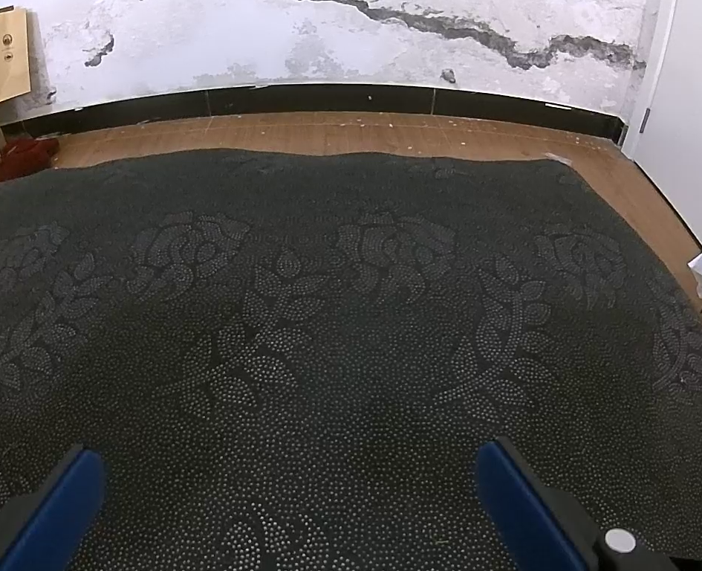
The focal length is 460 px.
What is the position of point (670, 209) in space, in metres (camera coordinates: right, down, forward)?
(1.133, -0.286, 1.297)

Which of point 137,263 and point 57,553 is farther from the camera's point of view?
point 137,263

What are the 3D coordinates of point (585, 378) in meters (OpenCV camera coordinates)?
(0.158, 0.057, 0.270)

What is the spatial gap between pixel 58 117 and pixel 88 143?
0.225 metres

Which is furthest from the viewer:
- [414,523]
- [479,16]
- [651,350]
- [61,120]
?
[61,120]

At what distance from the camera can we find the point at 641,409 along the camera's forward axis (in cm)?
25.3

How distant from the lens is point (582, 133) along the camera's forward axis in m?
1.602

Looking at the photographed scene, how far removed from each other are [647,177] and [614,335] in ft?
5.097

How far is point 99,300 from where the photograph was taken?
11.66 inches

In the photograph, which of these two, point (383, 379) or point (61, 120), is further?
point (61, 120)

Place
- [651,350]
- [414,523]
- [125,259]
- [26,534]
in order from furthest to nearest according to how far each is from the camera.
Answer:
[125,259] > [651,350] > [414,523] > [26,534]

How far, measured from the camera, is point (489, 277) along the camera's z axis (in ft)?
1.087

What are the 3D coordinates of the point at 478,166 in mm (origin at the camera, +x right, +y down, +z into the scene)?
(133, -123, 449)

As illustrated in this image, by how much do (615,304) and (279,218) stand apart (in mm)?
282

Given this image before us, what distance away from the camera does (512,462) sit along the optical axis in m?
0.096

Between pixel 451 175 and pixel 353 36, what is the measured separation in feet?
3.903

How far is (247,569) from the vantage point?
18.1cm

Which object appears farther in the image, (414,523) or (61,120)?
(61,120)

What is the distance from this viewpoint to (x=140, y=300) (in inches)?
11.75

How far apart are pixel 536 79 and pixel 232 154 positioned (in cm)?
145.8

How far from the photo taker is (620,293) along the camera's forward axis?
330mm

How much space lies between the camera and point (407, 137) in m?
1.438

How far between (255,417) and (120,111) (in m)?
1.631
